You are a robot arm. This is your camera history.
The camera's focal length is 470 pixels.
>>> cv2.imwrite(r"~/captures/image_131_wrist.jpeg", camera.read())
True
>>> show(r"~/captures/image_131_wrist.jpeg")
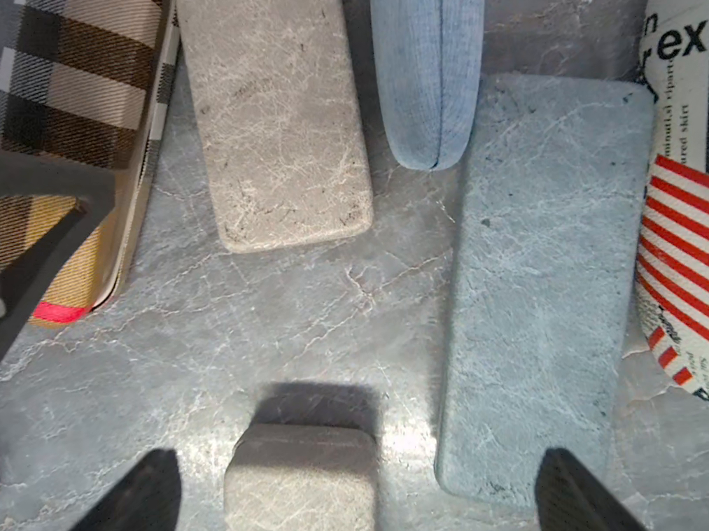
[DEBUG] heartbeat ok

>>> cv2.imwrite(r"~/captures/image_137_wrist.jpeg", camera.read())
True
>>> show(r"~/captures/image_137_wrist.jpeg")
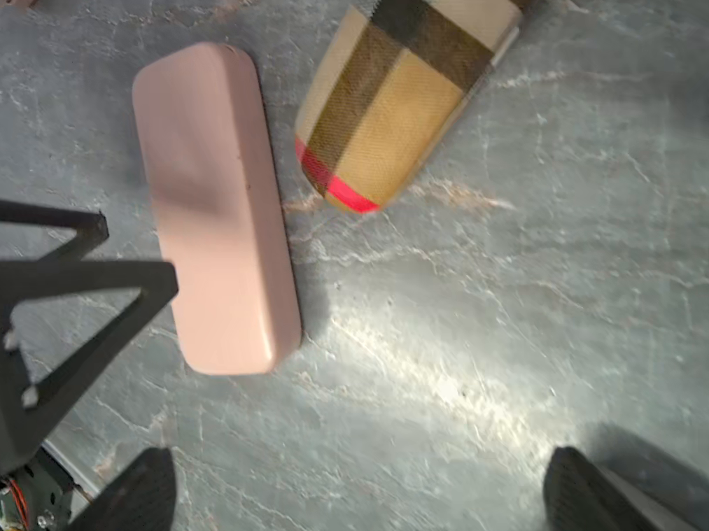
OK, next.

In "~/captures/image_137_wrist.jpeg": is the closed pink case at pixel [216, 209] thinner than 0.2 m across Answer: yep
